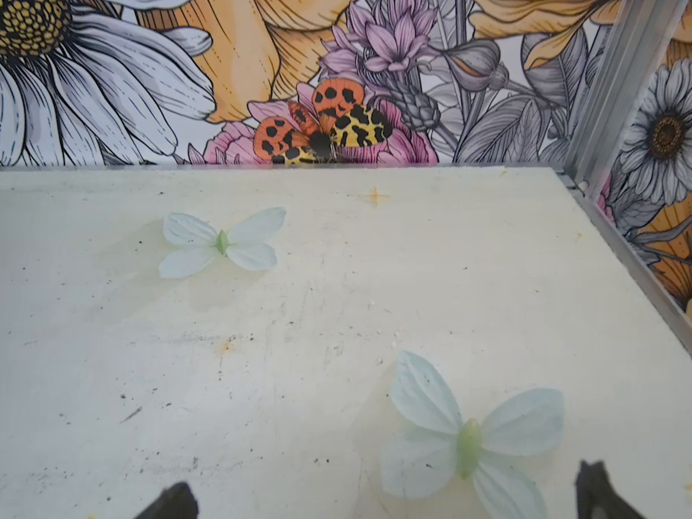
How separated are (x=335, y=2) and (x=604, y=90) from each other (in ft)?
0.949

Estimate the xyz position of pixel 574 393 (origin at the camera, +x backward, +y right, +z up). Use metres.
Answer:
(-0.220, 0.141, -0.078)

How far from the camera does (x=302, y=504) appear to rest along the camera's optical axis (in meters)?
0.187

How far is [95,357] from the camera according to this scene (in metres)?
0.257

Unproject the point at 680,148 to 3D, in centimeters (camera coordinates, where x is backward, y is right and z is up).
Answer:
(-32.7, 30.8, 9.5)

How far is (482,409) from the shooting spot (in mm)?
216

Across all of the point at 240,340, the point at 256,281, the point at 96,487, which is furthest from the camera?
the point at 256,281

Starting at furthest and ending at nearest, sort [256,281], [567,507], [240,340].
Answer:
[256,281] > [240,340] > [567,507]

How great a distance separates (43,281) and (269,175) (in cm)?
19.9

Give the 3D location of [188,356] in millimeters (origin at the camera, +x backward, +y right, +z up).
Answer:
(-253, -97, -58)

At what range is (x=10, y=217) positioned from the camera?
367 mm

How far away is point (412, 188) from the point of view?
388 mm

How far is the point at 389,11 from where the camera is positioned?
1.209ft

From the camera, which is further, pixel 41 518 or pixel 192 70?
pixel 192 70

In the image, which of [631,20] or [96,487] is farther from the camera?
[631,20]

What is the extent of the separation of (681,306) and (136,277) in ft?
1.531

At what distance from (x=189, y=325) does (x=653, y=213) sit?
431 millimetres

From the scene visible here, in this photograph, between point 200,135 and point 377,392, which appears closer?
point 377,392

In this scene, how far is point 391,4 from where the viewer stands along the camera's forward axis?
365mm

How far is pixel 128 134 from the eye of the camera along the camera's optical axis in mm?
444

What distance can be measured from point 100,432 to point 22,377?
6.9cm

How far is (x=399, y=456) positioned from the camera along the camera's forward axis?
200mm

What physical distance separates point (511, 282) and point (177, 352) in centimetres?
24.1
